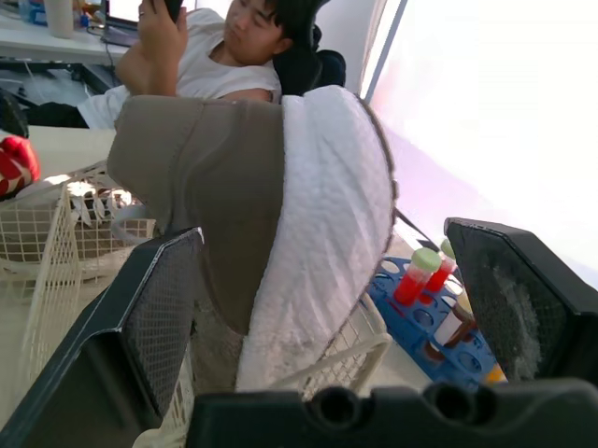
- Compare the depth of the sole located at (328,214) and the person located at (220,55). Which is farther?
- The person
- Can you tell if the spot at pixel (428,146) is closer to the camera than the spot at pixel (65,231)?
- No
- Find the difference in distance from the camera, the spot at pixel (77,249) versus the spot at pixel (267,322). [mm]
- 259 mm
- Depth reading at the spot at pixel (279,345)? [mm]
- 123 mm
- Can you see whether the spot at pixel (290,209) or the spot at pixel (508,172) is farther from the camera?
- The spot at pixel (508,172)
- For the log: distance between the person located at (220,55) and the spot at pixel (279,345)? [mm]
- 1024 mm
